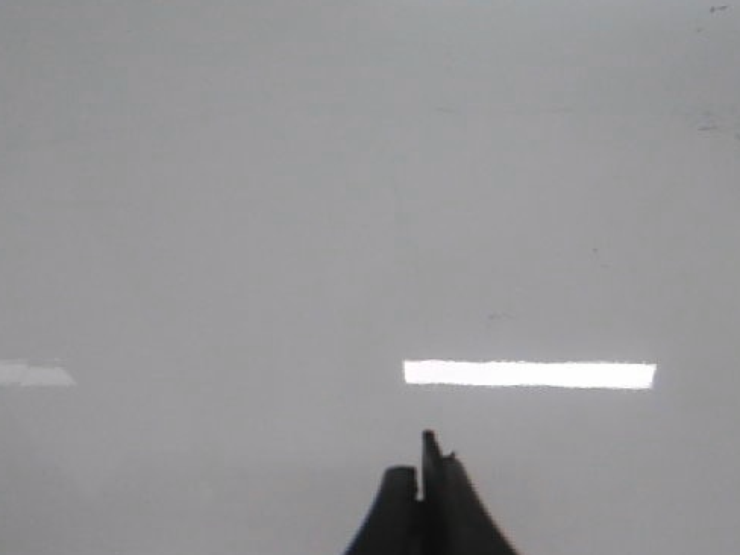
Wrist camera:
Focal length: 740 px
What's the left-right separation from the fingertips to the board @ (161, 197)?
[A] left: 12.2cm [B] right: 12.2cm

A

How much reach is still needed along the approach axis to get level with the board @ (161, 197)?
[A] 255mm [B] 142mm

A

